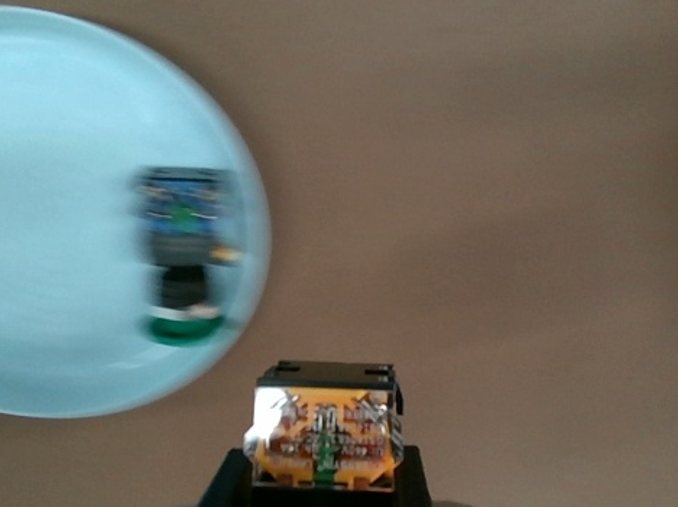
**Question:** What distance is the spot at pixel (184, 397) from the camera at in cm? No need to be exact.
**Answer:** 30

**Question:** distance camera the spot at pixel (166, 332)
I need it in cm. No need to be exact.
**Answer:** 26

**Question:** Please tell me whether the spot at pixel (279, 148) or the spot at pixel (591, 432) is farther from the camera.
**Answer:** spot at pixel (591, 432)

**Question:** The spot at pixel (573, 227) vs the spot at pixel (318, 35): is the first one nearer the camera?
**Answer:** Nope.

